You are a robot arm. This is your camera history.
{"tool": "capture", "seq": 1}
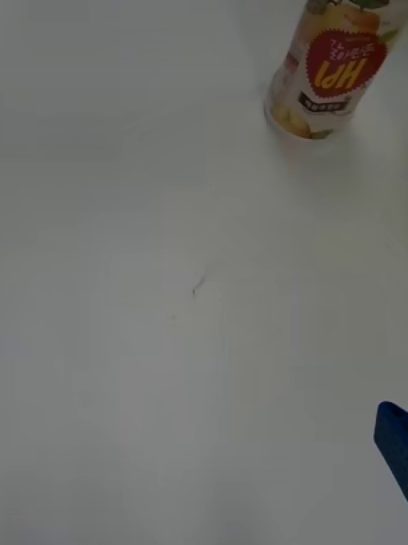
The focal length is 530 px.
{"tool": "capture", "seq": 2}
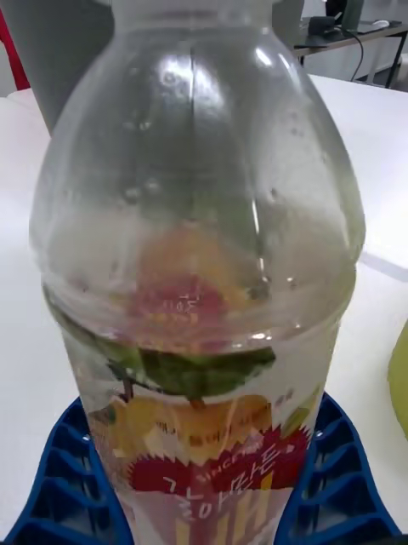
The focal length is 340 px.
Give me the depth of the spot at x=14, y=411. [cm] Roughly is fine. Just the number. 19
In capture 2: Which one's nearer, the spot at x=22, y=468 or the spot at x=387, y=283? spot at x=22, y=468
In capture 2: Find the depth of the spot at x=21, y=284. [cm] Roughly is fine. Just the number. 27
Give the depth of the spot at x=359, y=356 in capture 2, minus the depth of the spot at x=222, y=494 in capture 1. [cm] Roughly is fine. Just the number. -8
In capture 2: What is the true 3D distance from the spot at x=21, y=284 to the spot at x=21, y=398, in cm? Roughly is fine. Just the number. 11
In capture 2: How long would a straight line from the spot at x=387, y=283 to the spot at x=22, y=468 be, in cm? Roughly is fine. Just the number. 29
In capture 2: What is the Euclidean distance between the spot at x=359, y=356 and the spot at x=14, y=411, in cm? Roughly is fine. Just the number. 22
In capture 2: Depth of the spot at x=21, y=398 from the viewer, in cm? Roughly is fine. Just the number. 20
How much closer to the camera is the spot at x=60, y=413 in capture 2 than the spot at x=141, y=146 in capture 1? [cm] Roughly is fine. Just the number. 19
